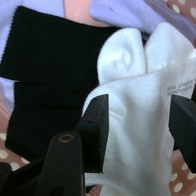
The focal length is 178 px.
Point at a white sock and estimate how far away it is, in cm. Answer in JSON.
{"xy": [144, 82], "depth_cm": 10.6}
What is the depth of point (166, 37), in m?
0.113
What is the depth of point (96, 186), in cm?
18.0
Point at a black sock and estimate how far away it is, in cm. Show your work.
Pixel: (45, 53)
Edges: (27, 159), (66, 20)
Apparent span = sqrt((66 - 27)^2 + (159 - 20)^2) = 144 px
Physical span ≈ 13.6 cm
Distance from the camera = focal length * physical span / apparent span = 178 * 13.6 / 144 = 16.8 cm
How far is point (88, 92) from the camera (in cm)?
15.3
